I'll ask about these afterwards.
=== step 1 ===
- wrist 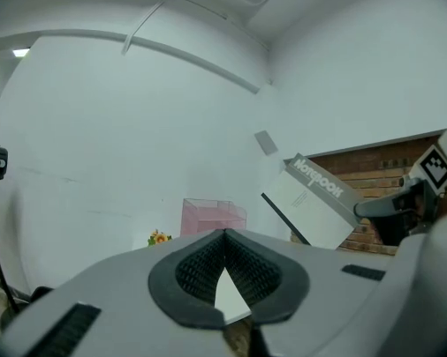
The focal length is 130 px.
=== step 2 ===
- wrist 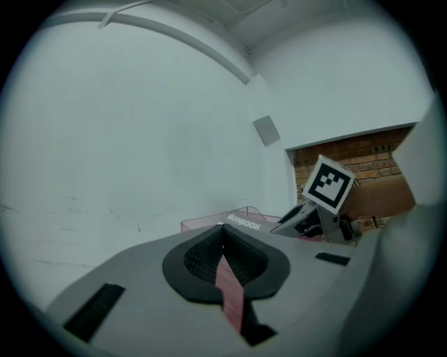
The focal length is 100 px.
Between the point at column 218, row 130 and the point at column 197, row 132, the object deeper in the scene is the point at column 218, row 130.
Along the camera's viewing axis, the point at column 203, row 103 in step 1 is 878 mm out.
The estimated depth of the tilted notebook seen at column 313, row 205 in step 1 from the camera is 241 mm.
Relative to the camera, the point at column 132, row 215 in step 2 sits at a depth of 227 mm.
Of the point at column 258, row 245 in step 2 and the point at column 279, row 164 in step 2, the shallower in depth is the point at column 258, row 245 in step 2.
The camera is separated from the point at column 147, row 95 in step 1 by 682 mm.
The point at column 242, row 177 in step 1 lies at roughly 1023 mm from the camera.
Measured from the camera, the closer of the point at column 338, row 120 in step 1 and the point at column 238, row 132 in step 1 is the point at column 338, row 120 in step 1.
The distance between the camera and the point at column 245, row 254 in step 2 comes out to 72 mm.
